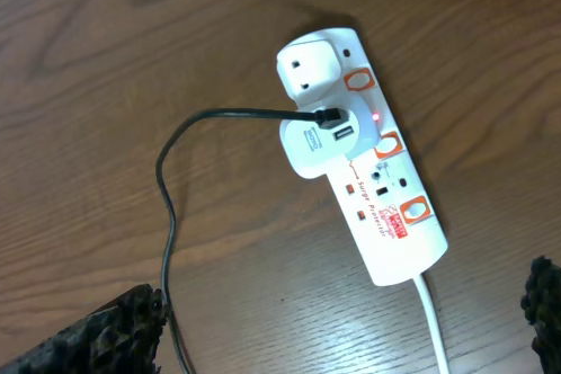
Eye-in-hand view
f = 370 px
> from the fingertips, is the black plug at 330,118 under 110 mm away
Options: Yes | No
No
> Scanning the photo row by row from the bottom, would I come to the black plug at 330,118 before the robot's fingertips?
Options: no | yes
no
